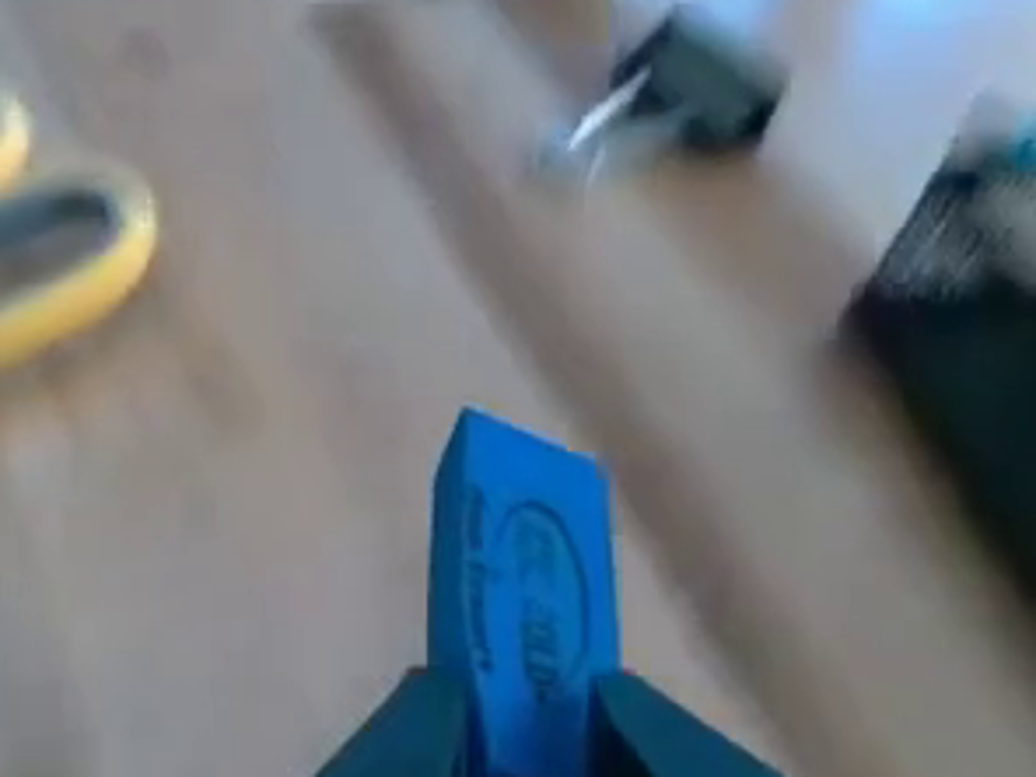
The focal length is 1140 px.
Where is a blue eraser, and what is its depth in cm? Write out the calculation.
Position in the image: (519, 498)
Opposite edges: (428, 649), (617, 649)
Span in pixels = 617 - 428 = 189 px
Real span ~ 1.9 cm
Distance = focal length * real span / span in pixels = 1140 * 1.9 / 189 = 11.5 cm
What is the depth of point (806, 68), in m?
0.269
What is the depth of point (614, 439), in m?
0.189
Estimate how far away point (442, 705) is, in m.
0.095
